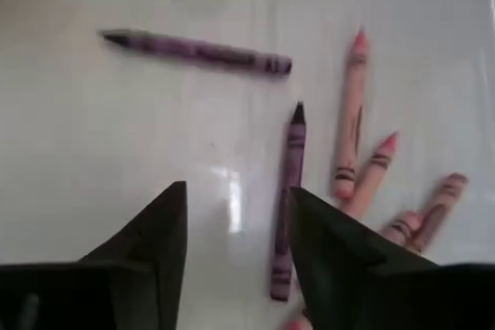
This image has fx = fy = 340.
<question>Could a small leftward step, from the camera's view, help line the gripper up with the pink crayon at x=357, y=57?</question>
<answer>no</answer>
<question>Reading across the image the way English is read, which one comes later, the pink crayon at x=357, y=57 or the purple crayon at x=189, y=49?</question>
<answer>the pink crayon</answer>
